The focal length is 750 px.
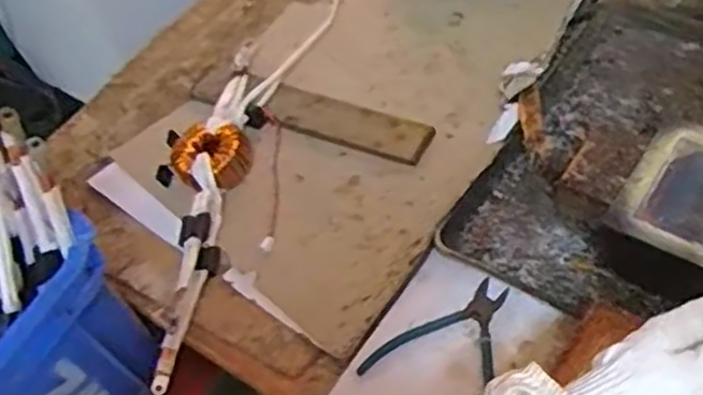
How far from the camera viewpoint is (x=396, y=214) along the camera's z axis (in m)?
0.803

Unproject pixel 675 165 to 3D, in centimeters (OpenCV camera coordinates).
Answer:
(28.7, -2.9, 63.2)

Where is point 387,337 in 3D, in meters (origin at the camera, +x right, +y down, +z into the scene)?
(0.035, 0.129, 0.687)

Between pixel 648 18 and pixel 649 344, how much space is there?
1.930ft

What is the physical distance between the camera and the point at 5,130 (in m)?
0.631

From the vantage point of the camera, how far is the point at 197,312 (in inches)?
30.74

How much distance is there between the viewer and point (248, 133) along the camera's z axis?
910 millimetres

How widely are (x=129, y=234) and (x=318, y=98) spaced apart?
0.848 feet

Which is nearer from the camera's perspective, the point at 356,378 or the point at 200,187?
the point at 356,378

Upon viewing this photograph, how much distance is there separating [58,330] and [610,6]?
689 millimetres

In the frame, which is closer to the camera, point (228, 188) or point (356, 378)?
point (356, 378)

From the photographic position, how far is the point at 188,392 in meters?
0.793

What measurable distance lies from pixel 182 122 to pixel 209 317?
0.943ft

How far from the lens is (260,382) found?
73.0 centimetres

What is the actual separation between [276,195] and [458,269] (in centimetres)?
24.2

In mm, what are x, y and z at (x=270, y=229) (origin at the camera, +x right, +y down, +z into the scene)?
(-80, 36, 827)

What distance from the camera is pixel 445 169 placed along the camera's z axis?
821mm

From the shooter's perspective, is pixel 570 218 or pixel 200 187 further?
pixel 200 187

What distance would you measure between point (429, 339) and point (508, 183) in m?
0.191

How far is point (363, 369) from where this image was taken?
672 millimetres

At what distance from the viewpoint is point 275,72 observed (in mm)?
945
